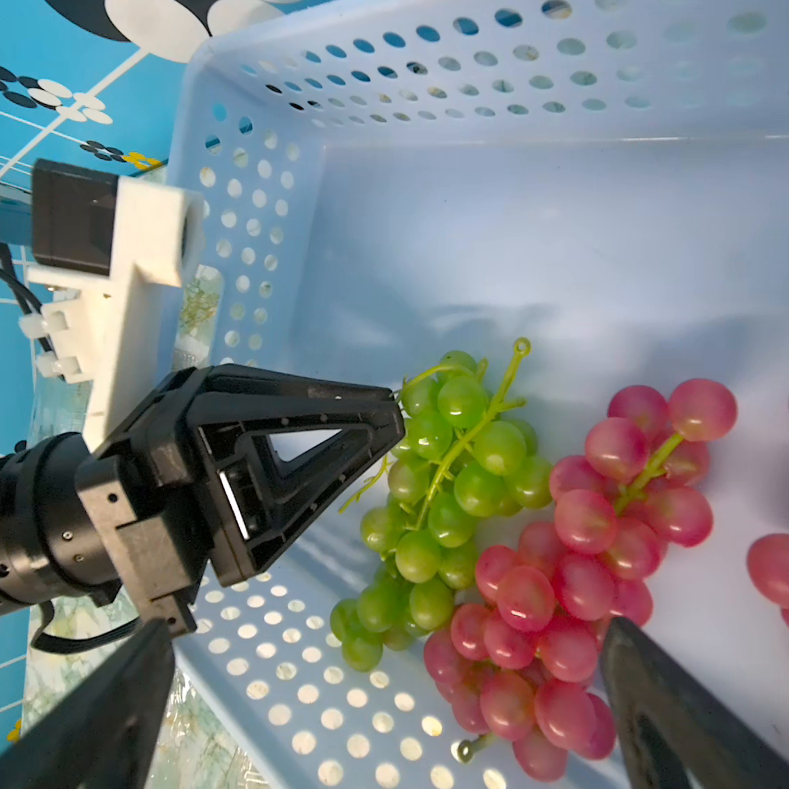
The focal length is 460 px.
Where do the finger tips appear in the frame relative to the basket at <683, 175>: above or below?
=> In the frame, the finger tips are below the basket at <683, 175>.
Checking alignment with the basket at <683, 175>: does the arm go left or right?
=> That's right.
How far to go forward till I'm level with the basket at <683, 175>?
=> Still 11.2 centimetres.
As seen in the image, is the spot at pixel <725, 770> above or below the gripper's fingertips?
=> The spot at pixel <725, 770> appears below the gripper's fingertips in the image.
